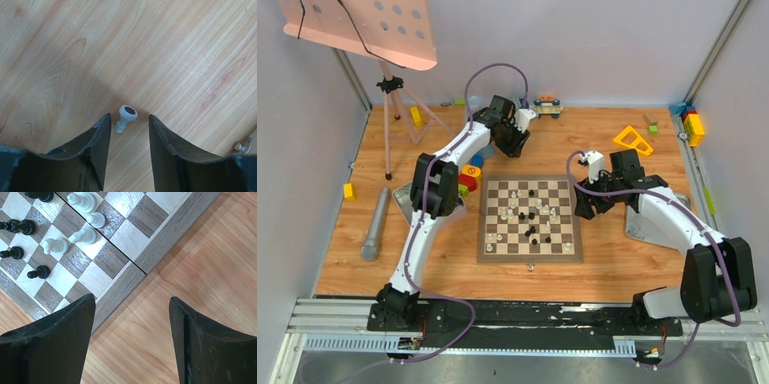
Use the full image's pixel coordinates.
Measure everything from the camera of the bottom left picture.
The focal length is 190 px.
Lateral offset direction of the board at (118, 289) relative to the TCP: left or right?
left

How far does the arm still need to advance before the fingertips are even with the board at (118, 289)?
approximately 0.041 metres

